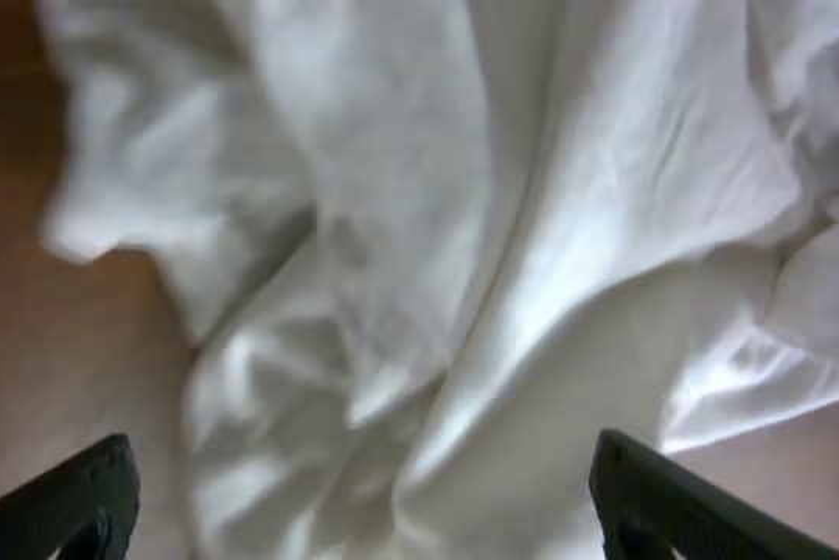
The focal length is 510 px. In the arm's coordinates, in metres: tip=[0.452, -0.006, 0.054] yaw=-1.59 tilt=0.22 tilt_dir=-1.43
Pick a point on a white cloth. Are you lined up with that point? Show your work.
White cloth: pixel (569, 165)
Going straight down, the gripper lands at: (344, 393)
Error right in the picture ≈ 0.038 m
Error up in the picture ≈ 0.052 m
Picture right, in the arm's axes = (cos(yaw), sin(yaw)) = (cos(-1.59), sin(-1.59)) = (-0.019, -1.000)
Picture up, in the arm's axes = (-sin(yaw), cos(yaw)) = (1.000, -0.019)
Move = error right × picture right + error up × picture up = 0.038 × (-0.019, -1.000) + 0.052 × (1.000, -0.019) = (0.051, -0.039) m
New position = tip + move = (0.452, -0.006) + (0.051, -0.039) = (0.503, -0.045) m
Length of the move = √(0.051² + (-0.039)²) = 0.064 m
Lined up (within 0.02 m)? 0.064 ≥ 0.02, so no
